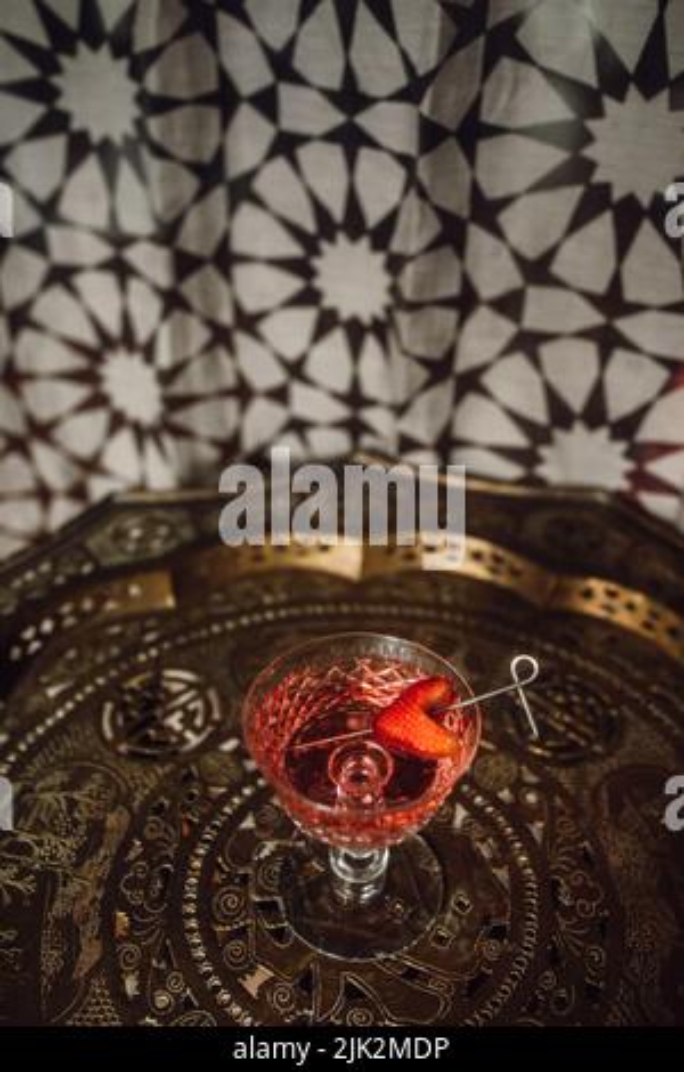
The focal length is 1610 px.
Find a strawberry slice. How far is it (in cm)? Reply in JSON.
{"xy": [418, 721], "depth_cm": 63.2}
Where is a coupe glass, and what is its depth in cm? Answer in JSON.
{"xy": [354, 790], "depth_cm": 64.7}
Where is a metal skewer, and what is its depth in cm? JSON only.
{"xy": [459, 705], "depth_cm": 63.6}
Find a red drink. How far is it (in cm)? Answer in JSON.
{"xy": [347, 753], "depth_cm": 66.3}
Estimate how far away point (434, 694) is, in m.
0.641
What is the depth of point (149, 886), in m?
0.643
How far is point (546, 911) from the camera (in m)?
0.636
